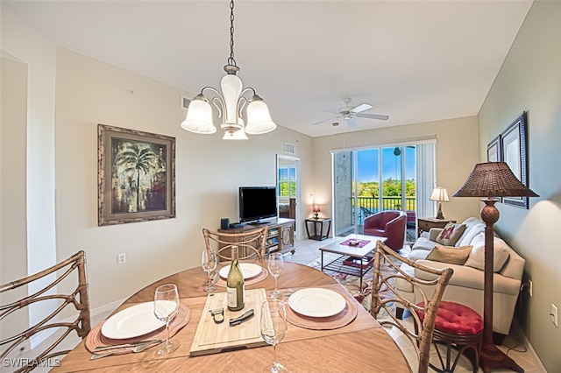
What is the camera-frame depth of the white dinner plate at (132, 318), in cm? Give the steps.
Edges: (101, 332), (155, 314)
Real span parallel to the image plane ~ 24.3 cm
Apparent span = sqrt((155 - 101)**2 + (332 - 314)**2) = 57 px
Focal length ~ 250 px
Depth = focal length * real span / apparent span = 250 * 24.3 / 57 = 106.6 cm
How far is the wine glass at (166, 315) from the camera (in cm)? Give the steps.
Edges: (166, 284), (166, 354)
Real span parallel to the image plane ~ 27.1 cm
Apparent span = 354 - 284 = 70 px
Depth = focal length * real span / apparent span = 250 * 27.1 / 70 = 96.8 cm
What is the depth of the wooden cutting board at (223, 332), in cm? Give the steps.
Edges: (191, 344), (266, 344)
Real span parallel to the image plane ~ 30.0 cm
Apparent span = 266 - 191 = 75 px
Depth = focal length * real span / apparent span = 250 * 30.0 / 75 = 100.0 cm
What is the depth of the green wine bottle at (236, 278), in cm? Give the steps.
Edges: (235, 245), (235, 311)
Real span parallel to the image plane ~ 31.0 cm
Apparent span = 311 - 245 = 66 px
Depth = focal length * real span / apparent span = 250 * 31.0 / 66 = 117.4 cm
